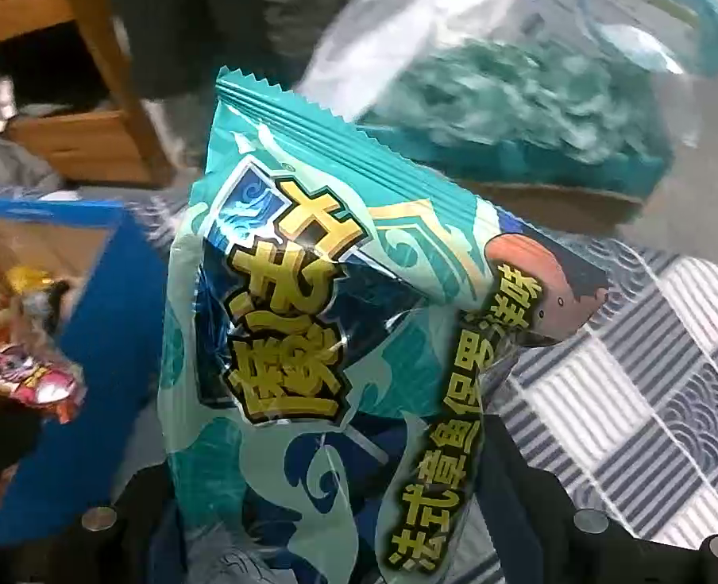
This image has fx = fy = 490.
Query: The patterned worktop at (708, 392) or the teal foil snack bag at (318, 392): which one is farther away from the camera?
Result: The patterned worktop is the more distant one.
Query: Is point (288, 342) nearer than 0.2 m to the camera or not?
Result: Yes.
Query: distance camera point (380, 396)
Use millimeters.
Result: It's about 97 mm away.
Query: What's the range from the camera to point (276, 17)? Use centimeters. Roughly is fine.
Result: Point (276, 17) sits about 45 cm away.
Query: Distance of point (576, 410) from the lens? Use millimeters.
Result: Somewhere near 315 mm.
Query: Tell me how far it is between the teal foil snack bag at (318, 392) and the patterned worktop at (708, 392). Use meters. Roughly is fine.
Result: That's roughly 0.36 m.
